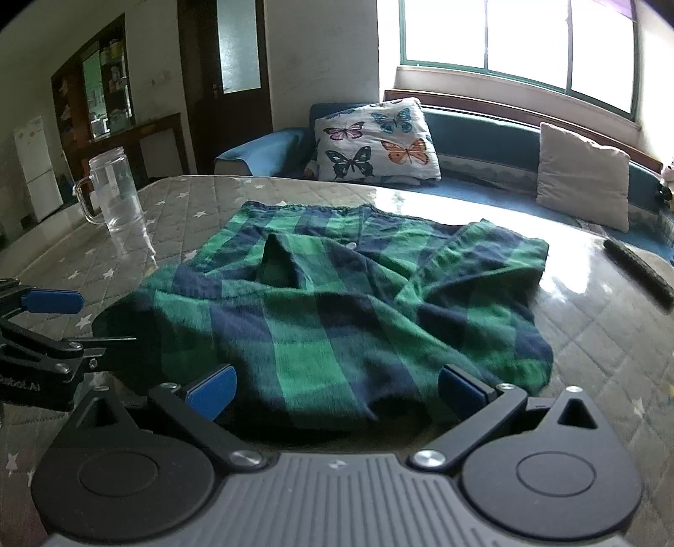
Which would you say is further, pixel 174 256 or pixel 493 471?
pixel 174 256

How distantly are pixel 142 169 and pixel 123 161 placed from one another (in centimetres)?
300.3

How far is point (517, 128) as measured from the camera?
1.325 meters

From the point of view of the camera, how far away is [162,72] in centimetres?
194.9

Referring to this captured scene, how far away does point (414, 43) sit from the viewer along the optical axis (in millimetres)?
1856

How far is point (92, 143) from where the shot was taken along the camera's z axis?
1792mm

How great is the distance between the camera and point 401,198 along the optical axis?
493 millimetres

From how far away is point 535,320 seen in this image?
0.869 feet

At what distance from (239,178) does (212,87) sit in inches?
94.69

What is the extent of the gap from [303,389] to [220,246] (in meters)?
0.254

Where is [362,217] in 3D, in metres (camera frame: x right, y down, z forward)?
(0.034, -0.103, 0.415)

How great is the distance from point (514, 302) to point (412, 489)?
0.280m

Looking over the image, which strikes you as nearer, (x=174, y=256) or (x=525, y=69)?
(x=174, y=256)

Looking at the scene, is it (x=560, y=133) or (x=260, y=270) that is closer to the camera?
(x=260, y=270)

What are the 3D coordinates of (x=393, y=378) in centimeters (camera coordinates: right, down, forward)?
(3.7, 5.5, 19.5)

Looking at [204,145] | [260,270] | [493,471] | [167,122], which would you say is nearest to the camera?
[493,471]

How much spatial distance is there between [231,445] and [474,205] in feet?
1.693

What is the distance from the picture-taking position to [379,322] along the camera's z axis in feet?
0.783

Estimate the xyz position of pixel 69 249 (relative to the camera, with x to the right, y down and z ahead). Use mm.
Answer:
(-513, -84, 435)

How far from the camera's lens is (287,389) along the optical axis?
0.622ft

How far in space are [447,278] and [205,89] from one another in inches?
113.39

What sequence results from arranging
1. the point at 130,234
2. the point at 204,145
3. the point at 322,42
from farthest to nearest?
1. the point at 204,145
2. the point at 322,42
3. the point at 130,234

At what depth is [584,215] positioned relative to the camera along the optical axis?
1220 mm
